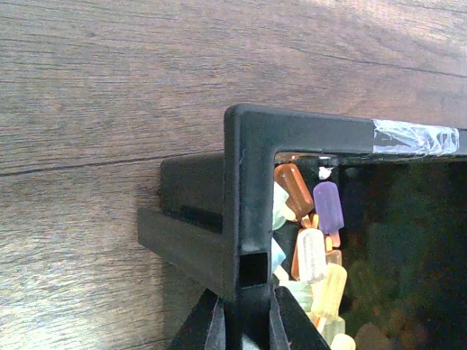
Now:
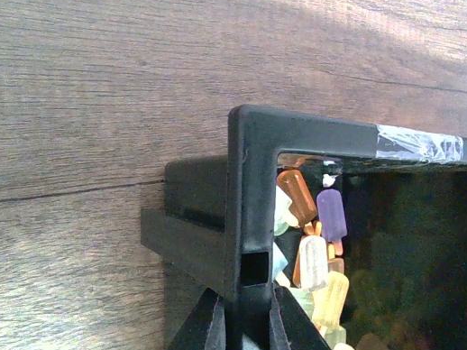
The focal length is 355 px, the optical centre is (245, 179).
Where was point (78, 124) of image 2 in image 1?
[17, 99]
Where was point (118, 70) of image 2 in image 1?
[62, 42]
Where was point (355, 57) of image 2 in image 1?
[329, 34]
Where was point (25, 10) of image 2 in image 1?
out of view
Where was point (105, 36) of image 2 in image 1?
[46, 3]
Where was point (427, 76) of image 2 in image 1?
[407, 56]
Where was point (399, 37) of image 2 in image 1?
[377, 15]
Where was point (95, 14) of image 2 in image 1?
out of view
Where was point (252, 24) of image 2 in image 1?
out of view
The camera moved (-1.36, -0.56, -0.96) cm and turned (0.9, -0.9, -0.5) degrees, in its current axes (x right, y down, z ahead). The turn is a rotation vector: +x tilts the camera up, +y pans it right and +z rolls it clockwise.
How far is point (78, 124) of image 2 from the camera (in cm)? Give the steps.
Same point in image 1: (17, 99)
Lens distortion: small
Without the rotation = (17, 99) rotated by (-0.9, 0.9, 0.5) degrees = (26, 104)
Parallax in x = 26 - 78 = -52 px
Pixels from centre = 26 - 245 = -219 px
Depth = (focal length * move right - pixels from centre * move ahead) / parallax = (355 * (-1.36) - (-219) * (-0.96)) / (-52) = (-482.8 - 210.24) / (-52) = -693.04 / (-52) = 13.3 cm
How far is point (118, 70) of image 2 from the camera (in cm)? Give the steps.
Same point in image 1: (62, 42)
Lens distortion: small
Without the rotation = (62, 42) rotated by (-0.9, 0.9, 0.5) degrees = (71, 48)
Parallax in x = 71 - 118 = -47 px
Pixels from centre = 71 - 245 = -174 px
Depth = (focal length * move right - pixels from centre * move ahead) / parallax = (355 * (-1.36) - (-174) * (-0.96)) / (-47) = (-482.8 - 167.04) / (-47) = -649.84 / (-47) = 13.8 cm
